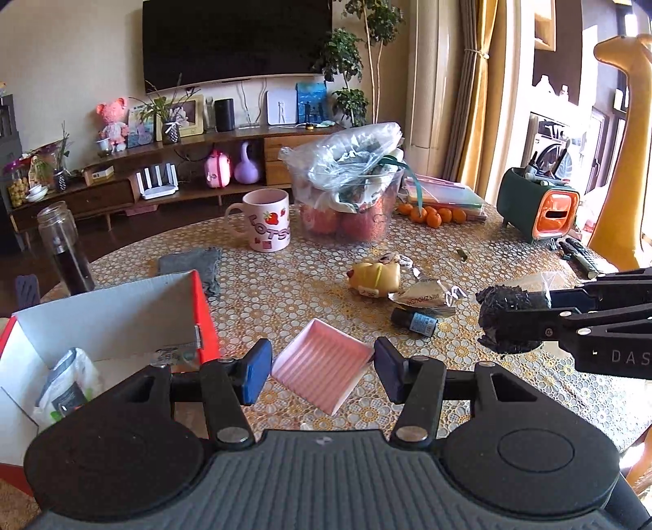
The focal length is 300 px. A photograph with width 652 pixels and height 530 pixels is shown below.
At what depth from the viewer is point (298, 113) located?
177.3 cm

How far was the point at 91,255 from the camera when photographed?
1.389 m

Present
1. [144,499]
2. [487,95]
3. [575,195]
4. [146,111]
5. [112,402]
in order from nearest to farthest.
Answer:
[144,499], [112,402], [575,195], [487,95], [146,111]

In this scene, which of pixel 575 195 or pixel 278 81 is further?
pixel 278 81

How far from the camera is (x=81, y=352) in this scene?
9.87 inches

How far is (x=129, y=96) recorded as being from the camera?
56.18 inches

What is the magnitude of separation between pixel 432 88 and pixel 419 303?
1.617m

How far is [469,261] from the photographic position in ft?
1.695

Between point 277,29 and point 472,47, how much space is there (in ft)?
3.722

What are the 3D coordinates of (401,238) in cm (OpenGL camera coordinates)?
(15.3, 6.5, -58.1)

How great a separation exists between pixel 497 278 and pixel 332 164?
347mm

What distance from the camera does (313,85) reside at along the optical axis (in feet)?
5.562

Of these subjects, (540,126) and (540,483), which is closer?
(540,483)

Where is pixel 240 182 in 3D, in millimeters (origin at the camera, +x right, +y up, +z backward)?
(-484, 524, -1707)

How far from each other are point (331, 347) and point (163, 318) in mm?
249

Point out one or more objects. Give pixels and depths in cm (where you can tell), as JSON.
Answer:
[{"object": "green-orange holder", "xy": [538, 208], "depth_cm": 51.5}, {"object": "white packet", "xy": [67, 391]}, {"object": "open red carton", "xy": [122, 322], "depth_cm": 29.9}, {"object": "yellow toy", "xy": [375, 277], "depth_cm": 40.9}, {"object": "small dark bottle", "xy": [416, 321], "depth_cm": 36.5}, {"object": "strawberry mug", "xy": [267, 220], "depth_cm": 49.5}]

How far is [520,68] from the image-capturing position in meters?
1.156

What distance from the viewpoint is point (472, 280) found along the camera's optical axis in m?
0.469
